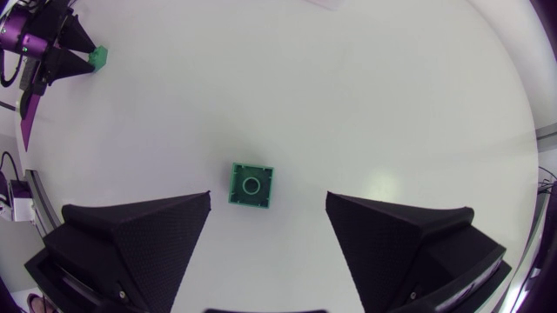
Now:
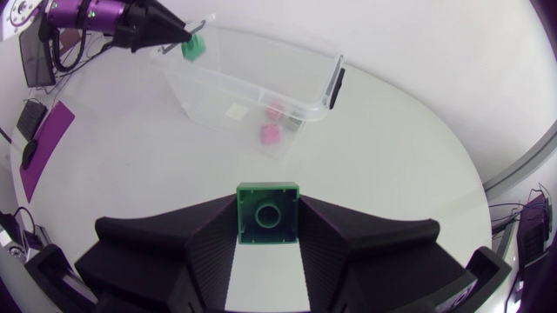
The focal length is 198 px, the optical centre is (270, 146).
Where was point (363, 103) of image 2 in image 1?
out of view
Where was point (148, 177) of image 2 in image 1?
[136, 54]
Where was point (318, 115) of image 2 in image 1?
out of view
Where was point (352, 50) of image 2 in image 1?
out of view
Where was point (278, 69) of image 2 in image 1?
out of view
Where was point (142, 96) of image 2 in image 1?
out of view
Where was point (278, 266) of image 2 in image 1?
[340, 171]
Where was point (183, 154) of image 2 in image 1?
[185, 15]
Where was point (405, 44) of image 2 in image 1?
out of view
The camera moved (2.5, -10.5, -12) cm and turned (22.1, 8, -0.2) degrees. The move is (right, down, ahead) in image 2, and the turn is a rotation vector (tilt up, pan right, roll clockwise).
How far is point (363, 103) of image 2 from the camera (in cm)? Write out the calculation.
Same point in image 1: out of view, so can't triangulate
Estimated depth ~ 47.0 cm
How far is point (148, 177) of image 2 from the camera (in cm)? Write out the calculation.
Same point in image 1: (136, 54)
Lens distortion: too large to triangulate
Estimated depth ~ 32.5 cm
